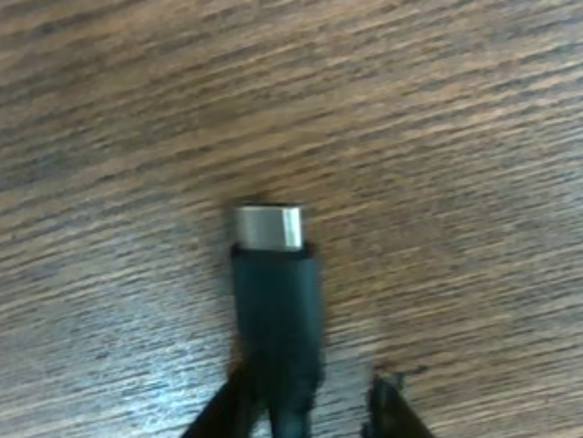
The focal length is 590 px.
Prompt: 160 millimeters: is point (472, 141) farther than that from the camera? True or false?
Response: false

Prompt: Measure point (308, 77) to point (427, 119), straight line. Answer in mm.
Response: roughly 17 millimeters

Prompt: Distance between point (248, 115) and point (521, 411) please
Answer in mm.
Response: Just about 65 millimeters.

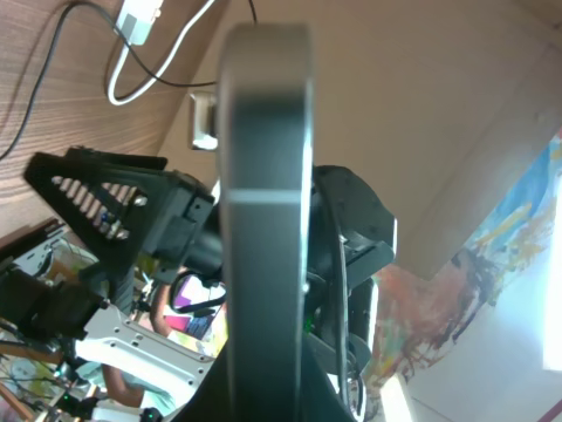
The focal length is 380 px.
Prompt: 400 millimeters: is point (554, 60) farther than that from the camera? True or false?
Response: true

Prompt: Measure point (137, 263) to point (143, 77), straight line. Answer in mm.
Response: roughly 509 millimeters

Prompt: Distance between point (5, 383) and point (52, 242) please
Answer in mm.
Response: Just about 2027 millimeters.

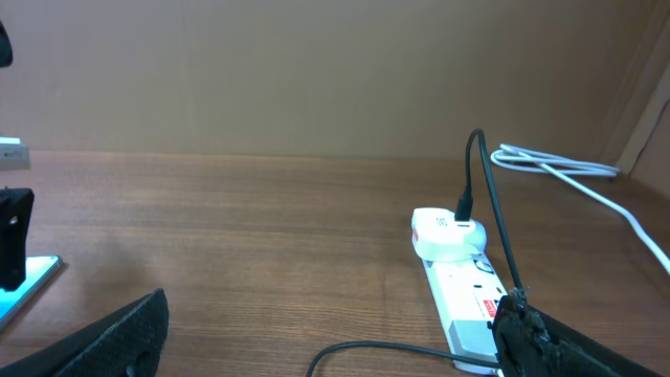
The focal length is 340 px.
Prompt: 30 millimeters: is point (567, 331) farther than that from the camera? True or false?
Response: true

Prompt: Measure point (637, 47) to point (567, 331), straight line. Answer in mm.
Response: roughly 694 millimeters

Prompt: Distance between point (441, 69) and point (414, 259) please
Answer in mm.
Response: Just about 336 millimeters.

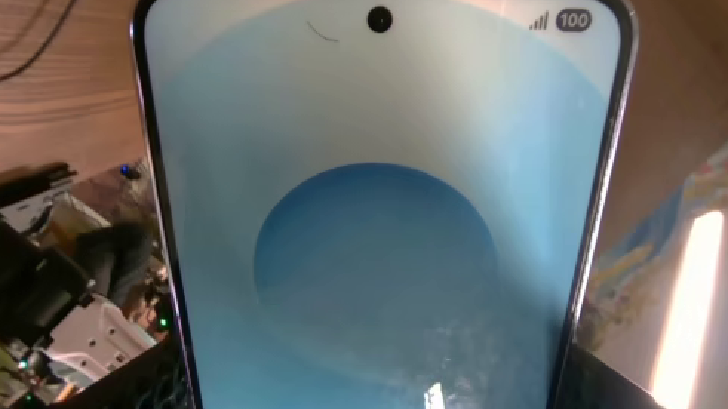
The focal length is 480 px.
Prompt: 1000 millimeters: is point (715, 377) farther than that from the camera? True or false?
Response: true

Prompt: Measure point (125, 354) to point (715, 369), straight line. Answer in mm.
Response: roughly 2949 millimeters

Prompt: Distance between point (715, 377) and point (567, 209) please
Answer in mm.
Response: Just about 3096 millimeters.

